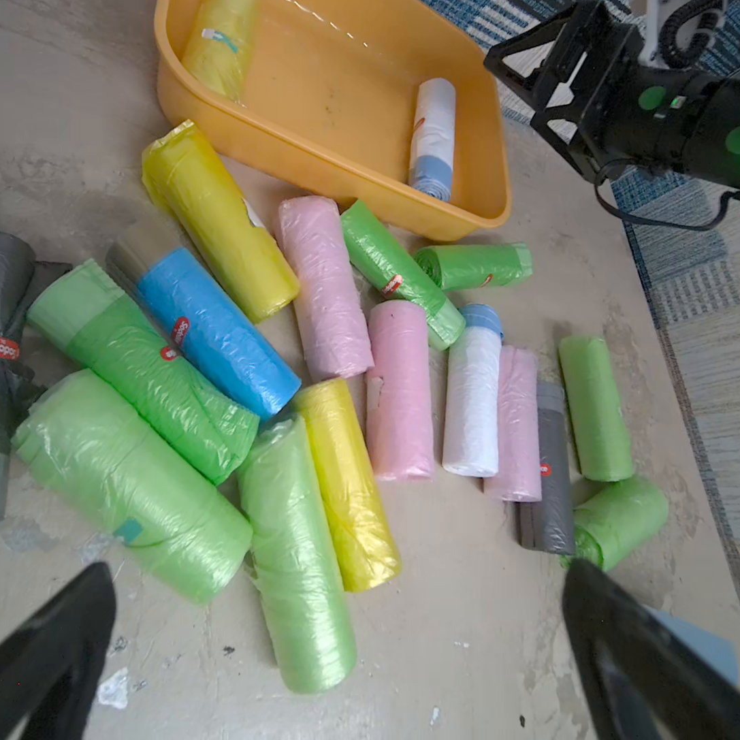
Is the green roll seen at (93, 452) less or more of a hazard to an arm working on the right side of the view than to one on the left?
Less

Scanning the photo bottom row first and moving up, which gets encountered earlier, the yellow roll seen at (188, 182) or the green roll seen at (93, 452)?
The green roll

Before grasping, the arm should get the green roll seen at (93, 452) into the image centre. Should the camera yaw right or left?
Left

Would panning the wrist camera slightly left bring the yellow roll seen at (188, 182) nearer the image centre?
Yes

